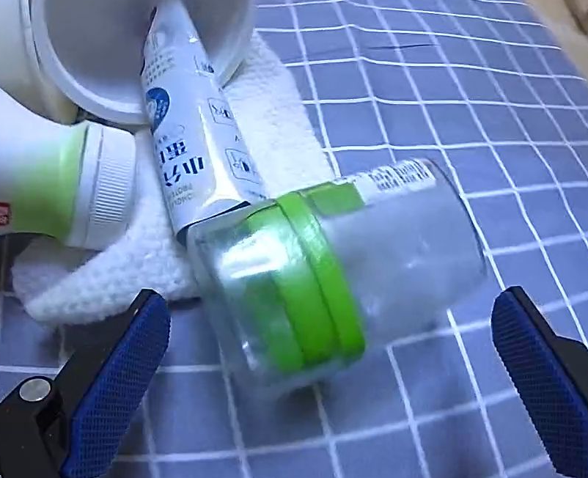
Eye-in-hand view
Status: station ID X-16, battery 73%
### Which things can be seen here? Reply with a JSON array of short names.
["clear container with a green band", "white tube with printed text", "white and green bottle", "white round container", "white textured cloth", "checked tablecloth", "gripper jaws"]

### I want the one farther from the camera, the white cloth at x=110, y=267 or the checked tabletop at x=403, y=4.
checked tabletop

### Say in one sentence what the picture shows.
Two gripper jaws are on either side of a clear container lying on a checked cloth, with several white items and a white textured cloth behind it.

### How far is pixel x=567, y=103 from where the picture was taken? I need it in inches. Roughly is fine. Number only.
9

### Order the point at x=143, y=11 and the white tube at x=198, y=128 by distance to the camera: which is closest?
white tube

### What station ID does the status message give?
Station ID X-16

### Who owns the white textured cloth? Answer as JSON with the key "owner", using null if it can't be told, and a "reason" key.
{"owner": null, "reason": "The photo doesn't show who owns the cloth."}

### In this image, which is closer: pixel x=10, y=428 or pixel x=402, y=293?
pixel x=10, y=428

